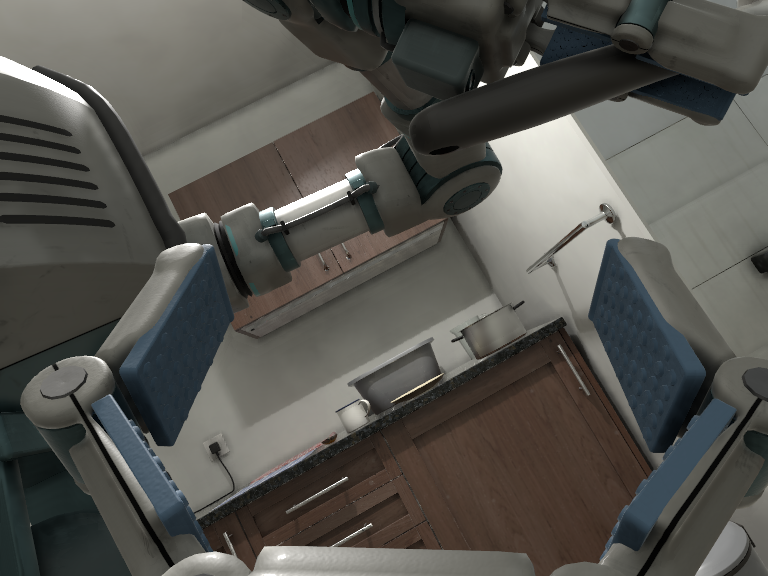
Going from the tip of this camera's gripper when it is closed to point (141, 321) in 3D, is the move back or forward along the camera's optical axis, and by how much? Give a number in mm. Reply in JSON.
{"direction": "back", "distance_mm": 29}

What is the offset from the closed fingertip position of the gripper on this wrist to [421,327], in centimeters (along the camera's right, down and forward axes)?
(15.4, 17.1, 208.3)

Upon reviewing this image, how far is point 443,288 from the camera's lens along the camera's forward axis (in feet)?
7.381

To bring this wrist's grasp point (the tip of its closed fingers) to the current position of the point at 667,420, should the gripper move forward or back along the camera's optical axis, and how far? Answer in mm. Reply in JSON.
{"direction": "back", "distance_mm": 38}

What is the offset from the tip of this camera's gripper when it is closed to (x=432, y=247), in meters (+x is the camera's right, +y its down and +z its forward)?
(0.207, -0.175, 2.148)

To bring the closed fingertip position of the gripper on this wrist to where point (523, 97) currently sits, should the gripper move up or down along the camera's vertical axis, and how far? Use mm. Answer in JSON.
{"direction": "up", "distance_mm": 78}

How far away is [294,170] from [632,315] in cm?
198.8

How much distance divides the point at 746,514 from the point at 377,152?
49.76 inches

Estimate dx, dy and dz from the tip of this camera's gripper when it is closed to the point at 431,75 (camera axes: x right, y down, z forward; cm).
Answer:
(1.5, -9.2, 9.7)

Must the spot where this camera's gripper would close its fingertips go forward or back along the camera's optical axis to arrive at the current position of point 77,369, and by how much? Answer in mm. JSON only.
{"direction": "back", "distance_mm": 40}

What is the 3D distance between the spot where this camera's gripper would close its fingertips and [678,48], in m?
0.149

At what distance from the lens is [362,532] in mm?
1486

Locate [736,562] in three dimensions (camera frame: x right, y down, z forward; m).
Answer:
(0.693, 0.540, 1.024)

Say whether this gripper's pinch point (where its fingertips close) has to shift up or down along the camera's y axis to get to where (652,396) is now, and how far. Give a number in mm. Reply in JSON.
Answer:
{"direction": "down", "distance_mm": 24}

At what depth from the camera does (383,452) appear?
1.566 m

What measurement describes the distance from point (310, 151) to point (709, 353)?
2.028m

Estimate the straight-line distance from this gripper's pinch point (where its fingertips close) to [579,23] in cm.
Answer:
14.3

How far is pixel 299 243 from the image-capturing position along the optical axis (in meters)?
0.531

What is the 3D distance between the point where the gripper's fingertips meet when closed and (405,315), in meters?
2.099

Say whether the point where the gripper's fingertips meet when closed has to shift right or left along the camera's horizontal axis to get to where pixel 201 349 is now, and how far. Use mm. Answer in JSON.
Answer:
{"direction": "left", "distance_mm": 50}
